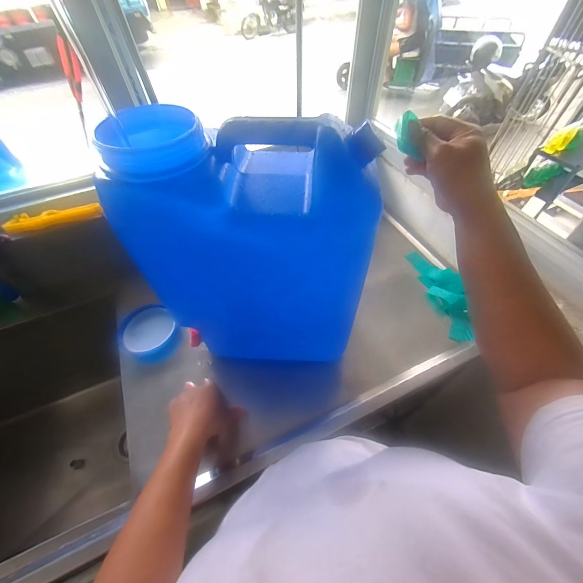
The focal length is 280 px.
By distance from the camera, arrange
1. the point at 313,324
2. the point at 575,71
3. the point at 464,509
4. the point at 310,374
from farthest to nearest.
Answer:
the point at 575,71, the point at 310,374, the point at 313,324, the point at 464,509

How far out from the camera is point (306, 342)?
499 millimetres

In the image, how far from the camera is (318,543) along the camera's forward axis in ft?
0.641

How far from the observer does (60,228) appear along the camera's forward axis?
0.698 m

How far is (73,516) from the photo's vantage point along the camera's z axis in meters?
0.775

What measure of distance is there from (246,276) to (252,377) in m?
0.308

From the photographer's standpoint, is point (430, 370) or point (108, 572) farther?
point (430, 370)

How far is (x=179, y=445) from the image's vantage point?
38.3 centimetres

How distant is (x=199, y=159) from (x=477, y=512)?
1.259ft

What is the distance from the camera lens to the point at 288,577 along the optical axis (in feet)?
0.590

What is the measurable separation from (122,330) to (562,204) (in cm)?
169.4

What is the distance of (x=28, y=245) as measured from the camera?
646 mm

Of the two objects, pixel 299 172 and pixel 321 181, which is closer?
pixel 321 181

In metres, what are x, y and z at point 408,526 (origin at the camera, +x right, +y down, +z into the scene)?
(0.076, 0.152, 0.184)

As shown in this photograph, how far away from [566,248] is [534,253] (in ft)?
0.147

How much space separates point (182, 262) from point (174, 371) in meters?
0.324

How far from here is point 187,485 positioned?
14.04 inches

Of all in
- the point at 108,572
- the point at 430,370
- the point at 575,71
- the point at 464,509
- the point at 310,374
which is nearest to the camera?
the point at 464,509

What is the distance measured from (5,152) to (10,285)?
38.5 cm

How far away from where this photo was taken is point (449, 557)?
0.162 m

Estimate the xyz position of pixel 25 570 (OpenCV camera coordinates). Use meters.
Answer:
(-0.383, 0.401, 0.411)

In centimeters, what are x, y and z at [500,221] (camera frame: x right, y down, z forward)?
(22.6, -7.6, 30.7)

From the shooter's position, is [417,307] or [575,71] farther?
[575,71]
